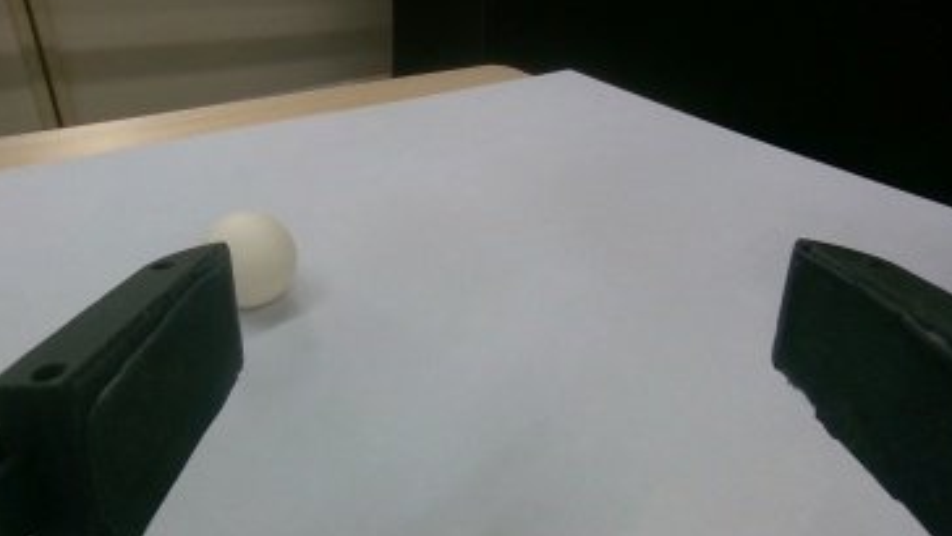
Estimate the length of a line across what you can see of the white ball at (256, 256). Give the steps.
True size ≈ 3.9 cm
Opposite edges: (236, 212), (276, 297)
Apparent size = √((276 − 236)² + (297 − 212)²) = 94 px
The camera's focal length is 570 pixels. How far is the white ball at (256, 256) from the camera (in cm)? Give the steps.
Depth = focal length × true size / apparent size = 570 × 3.9 / 94 = 23.6 cm
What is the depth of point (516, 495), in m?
0.183
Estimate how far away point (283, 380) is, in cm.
21.2
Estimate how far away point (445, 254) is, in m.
0.293
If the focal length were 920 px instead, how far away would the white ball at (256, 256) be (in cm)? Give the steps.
Depth = focal length × true size / apparent size = 920 × 3.9 / 94 = 38.2 cm
